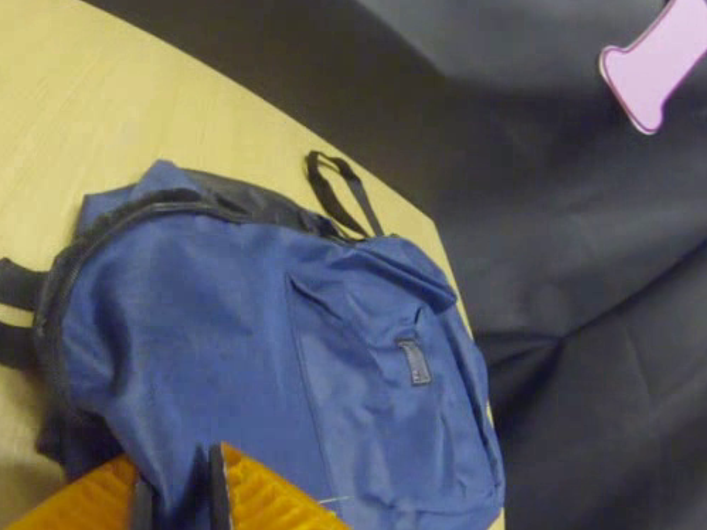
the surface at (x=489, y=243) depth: 78.1 centimetres
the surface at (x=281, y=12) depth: 45.9 centimetres
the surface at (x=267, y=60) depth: 51.5 centimetres
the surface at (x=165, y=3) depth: 43.6 centimetres
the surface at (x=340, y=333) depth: 30.7 centimetres
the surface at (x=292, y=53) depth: 50.8 centimetres
